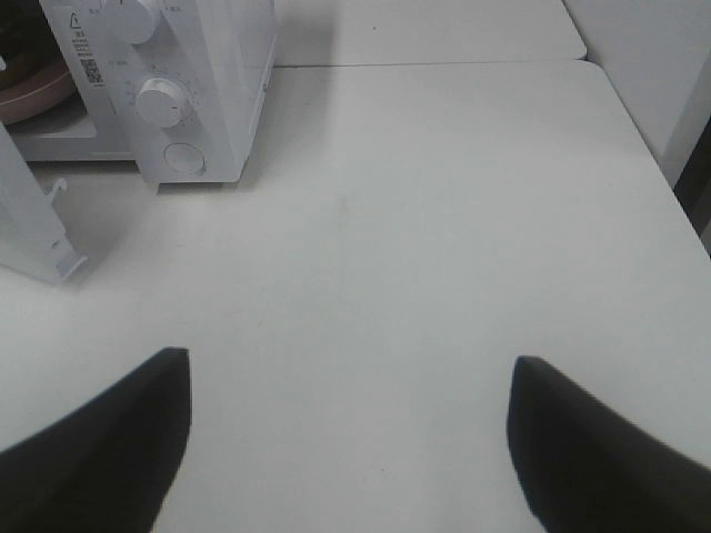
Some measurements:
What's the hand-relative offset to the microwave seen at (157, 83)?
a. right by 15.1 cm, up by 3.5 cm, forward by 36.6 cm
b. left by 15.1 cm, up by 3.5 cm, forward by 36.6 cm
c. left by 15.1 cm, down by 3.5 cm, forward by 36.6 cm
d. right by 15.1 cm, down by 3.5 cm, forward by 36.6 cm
b
